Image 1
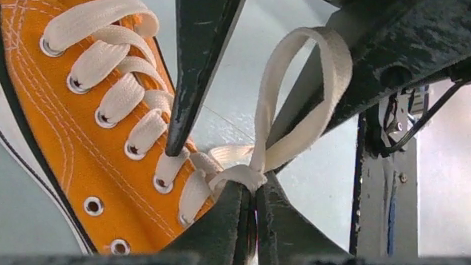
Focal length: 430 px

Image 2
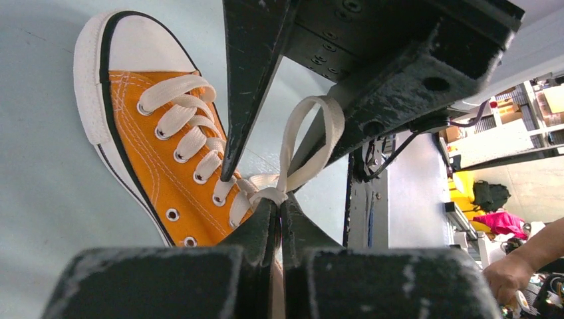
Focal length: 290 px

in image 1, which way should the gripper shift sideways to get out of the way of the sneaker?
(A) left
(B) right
(B)
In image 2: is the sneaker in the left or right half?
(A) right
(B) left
(B)
